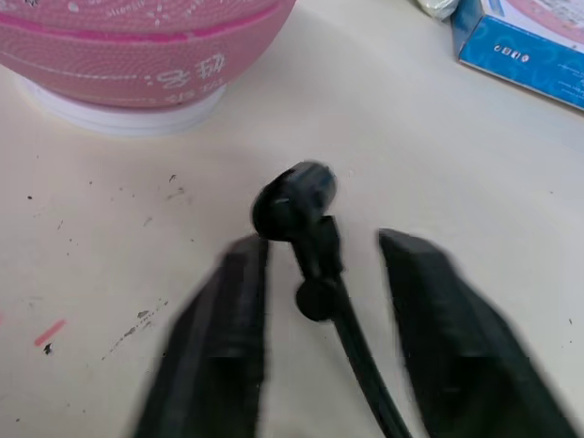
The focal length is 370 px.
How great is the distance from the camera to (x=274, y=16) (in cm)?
14.6

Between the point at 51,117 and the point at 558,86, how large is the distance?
412 millimetres

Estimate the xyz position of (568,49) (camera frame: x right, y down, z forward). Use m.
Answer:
(0.244, -0.150, 0.319)

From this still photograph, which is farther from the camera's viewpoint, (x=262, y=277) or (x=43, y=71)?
(x=43, y=71)

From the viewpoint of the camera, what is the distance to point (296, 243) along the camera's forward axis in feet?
0.325

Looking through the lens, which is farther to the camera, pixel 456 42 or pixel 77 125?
pixel 456 42

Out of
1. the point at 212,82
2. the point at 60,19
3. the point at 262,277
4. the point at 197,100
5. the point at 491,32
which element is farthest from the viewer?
the point at 491,32

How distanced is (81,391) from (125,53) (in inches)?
4.49

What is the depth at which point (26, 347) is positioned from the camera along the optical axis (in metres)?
0.122

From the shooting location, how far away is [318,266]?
10.1cm

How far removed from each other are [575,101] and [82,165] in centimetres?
41.8

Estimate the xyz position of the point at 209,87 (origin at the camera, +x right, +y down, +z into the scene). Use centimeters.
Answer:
(-3.7, -5.9, 16.4)

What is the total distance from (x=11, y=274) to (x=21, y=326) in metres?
0.022

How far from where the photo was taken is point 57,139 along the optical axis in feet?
0.579

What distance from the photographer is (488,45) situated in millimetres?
330

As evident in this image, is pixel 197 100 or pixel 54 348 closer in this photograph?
pixel 54 348

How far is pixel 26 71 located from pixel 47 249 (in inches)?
2.67

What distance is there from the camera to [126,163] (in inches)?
7.02

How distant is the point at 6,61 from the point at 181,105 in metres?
0.074

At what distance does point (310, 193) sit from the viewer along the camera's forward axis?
0.324 feet

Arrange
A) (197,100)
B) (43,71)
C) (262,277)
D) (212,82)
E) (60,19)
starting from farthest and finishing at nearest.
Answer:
(197,100), (212,82), (43,71), (60,19), (262,277)

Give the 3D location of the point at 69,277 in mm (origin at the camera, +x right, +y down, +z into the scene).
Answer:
(-86, 23, 138)

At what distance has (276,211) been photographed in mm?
93
